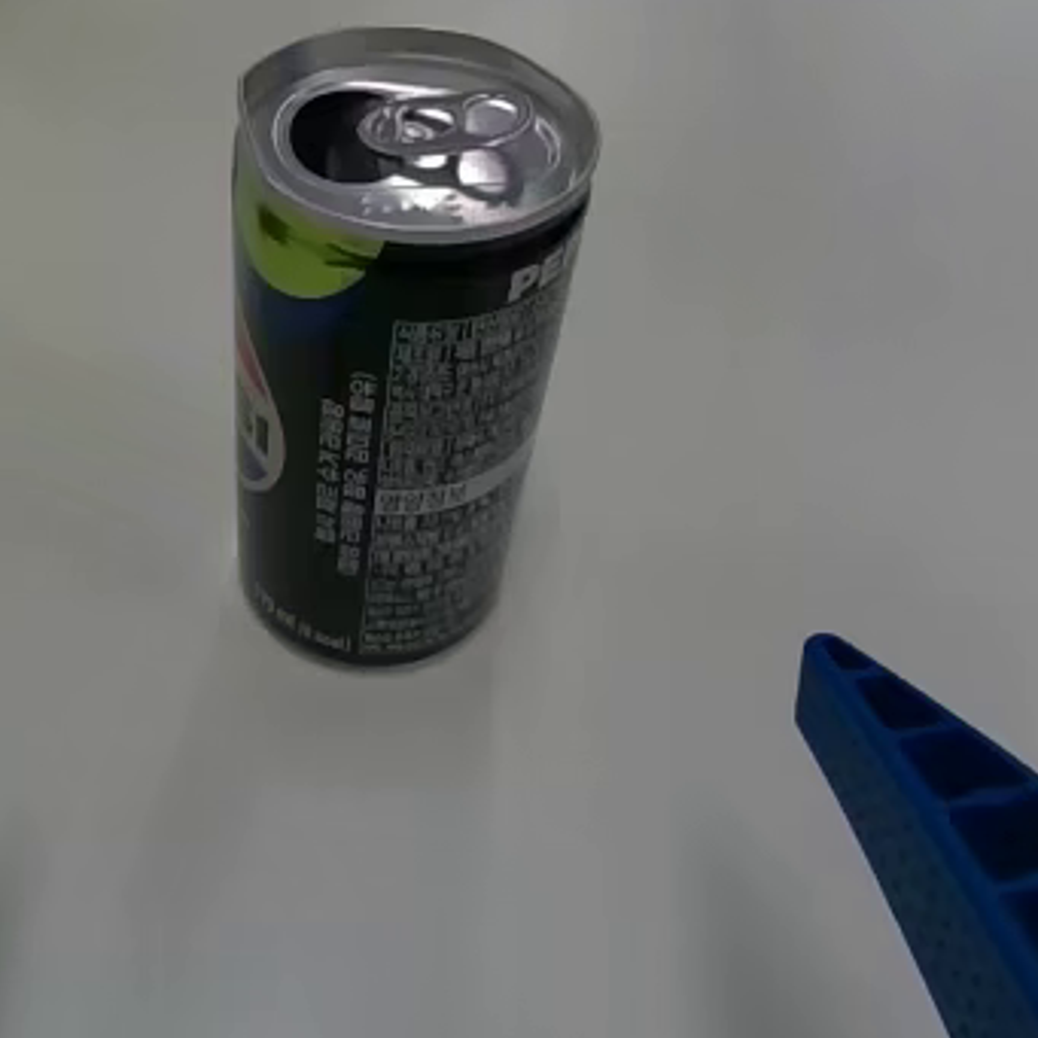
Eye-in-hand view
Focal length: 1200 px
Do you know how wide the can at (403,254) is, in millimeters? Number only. 48
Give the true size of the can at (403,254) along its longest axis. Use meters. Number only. 0.112
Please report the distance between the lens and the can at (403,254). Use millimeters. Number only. 154
